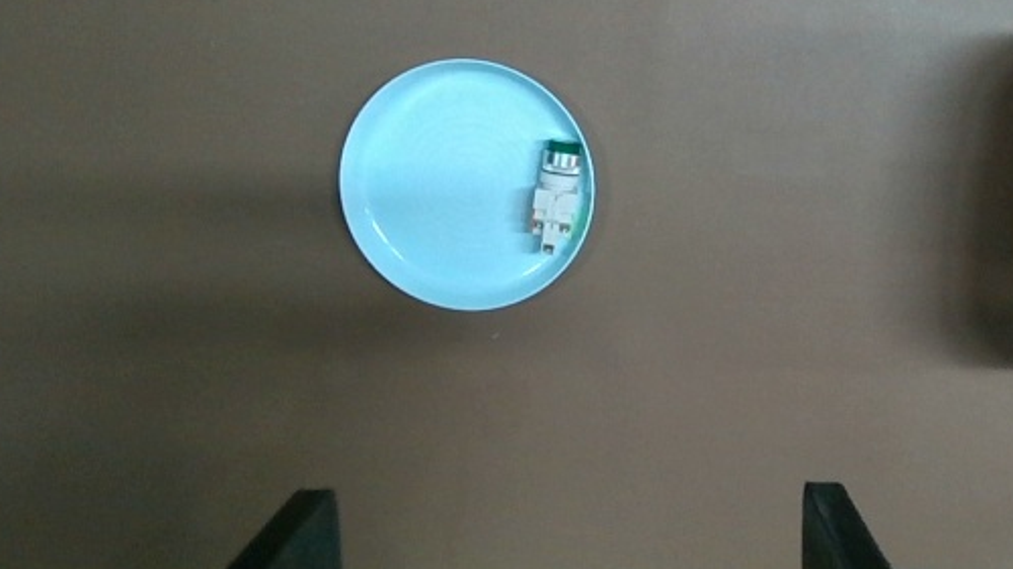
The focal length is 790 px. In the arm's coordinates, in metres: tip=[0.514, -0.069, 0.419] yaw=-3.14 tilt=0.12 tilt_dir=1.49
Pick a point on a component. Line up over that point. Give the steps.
Component: at (554, 201)
Where the gripper would land: (615, 171)
Error right in the image: about -0.042 m
Error up in the image: about -0.014 m
Image right, in the arm's axes = (cos(yaw), sin(yaw)) = (cos(-3.14), sin(-3.14)) = (-1.000, -0.002)
Image up, in the arm's axes = (-sin(yaw), cos(yaw)) = (0.002, -1.000)
Move = error right * image right + error up * image up = -0.042 * (-1.000, -0.002) + (-0.014) * (0.002, -1.000) = (0.042, 0.014) m
New position = tip + move = (0.514, -0.069) + (0.042, 0.014) = (0.556, -0.055) m
Distance to move = sqrt(0.042^2 + 0.014^2) = 0.044 m
Lined up before moving (within 0.02 m)? 0.044 >= 0.02, so no
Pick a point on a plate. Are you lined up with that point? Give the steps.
Plate: at (420, 179)
Where the gripper would land: (615, 171)
Error right in the image: about -0.144 m
Error up in the image: about -0.002 m
Image right, in the arm's axes = (cos(yaw), sin(yaw)) = (cos(-3.14), sin(-3.14)) = (-1.000, -0.002)
Image up, in the arm's axes = (-sin(yaw), cos(yaw)) = (0.002, -1.000)
Move = error right * image right + error up * image up = -0.144 * (-1.000, -0.002) + (-0.002) * (0.002, -1.000) = (0.144, 0.002) m
New position = tip + move = (0.514, -0.069) + (0.144, 0.002) = (0.658, -0.067) m
Distance to move = sqrt(0.144^2 + 0.002^2) = 0.144 m
Lined up (within 0.02 m)? 0.144 >= 0.02, so no
